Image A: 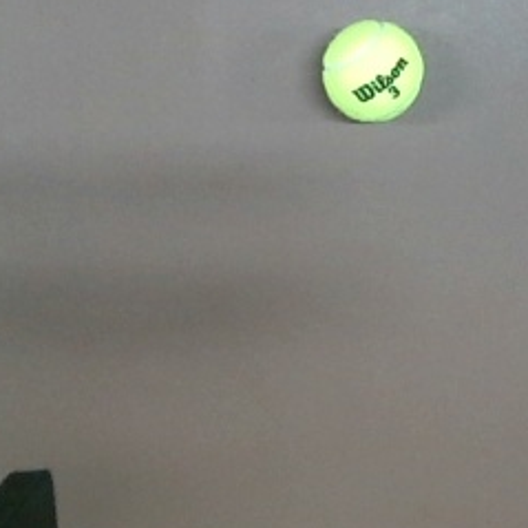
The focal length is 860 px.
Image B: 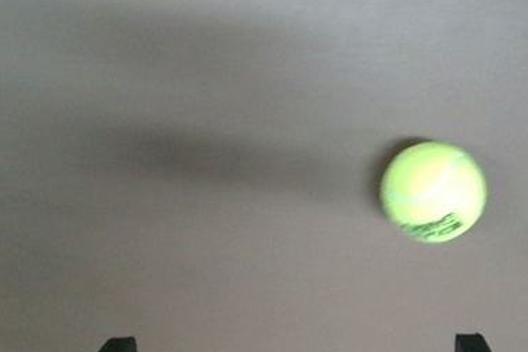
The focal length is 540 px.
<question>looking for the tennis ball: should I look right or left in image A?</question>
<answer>right</answer>
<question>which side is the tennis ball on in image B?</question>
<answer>right</answer>
